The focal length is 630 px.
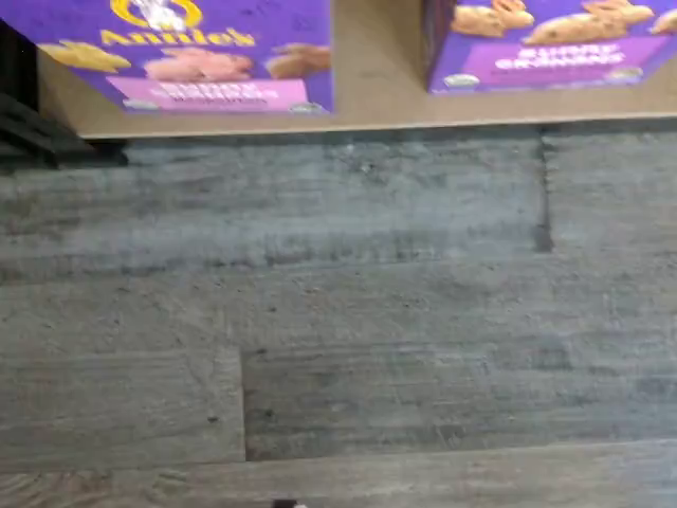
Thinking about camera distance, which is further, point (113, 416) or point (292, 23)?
point (113, 416)

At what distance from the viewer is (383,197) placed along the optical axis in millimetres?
491

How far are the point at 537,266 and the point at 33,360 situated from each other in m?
0.389

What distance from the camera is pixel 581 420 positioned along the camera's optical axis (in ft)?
1.560

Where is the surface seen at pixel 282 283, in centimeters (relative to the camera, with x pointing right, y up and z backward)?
(-5.0, -1.4, -48.7)

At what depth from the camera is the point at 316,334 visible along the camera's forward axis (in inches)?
19.05

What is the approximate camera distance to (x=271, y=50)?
29.8 centimetres

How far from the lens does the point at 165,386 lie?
484mm

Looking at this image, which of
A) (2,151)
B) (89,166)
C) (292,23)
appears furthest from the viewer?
(89,166)

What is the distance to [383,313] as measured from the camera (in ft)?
1.588

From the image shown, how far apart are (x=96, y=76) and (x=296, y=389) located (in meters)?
0.258

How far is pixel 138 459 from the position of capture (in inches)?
18.95

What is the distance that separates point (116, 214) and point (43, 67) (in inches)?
4.59

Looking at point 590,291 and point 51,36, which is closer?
point 51,36

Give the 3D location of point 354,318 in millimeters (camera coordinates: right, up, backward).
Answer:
(6, -40, -484)

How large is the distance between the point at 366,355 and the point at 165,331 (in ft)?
0.505

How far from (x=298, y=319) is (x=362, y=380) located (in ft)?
0.219

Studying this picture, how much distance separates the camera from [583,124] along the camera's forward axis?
1.616ft

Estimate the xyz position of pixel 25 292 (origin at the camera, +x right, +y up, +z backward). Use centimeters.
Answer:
(-24.6, -2.1, -49.1)

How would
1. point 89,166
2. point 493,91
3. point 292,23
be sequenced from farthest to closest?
point 89,166
point 493,91
point 292,23

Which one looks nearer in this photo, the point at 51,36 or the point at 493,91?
the point at 51,36

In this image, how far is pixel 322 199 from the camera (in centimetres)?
49.2

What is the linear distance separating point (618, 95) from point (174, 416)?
38.7 centimetres
